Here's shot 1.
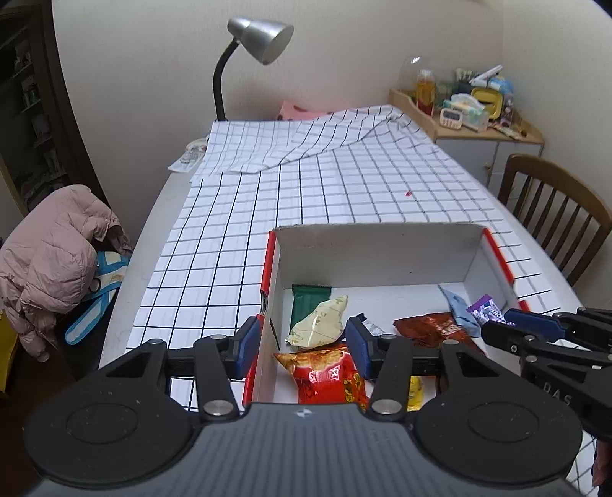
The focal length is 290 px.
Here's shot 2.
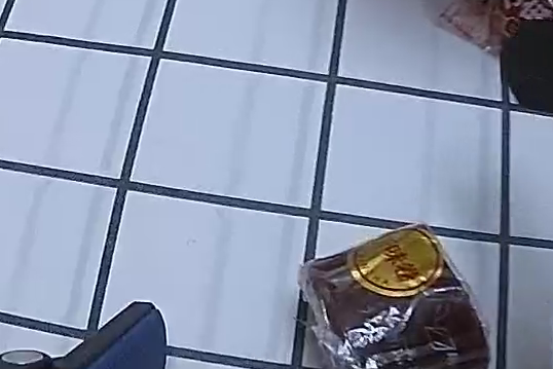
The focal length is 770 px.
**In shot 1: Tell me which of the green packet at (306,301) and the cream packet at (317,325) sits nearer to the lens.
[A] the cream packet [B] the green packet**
[A]

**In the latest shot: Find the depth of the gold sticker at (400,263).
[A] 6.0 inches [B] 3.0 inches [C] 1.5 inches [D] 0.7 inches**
[A]

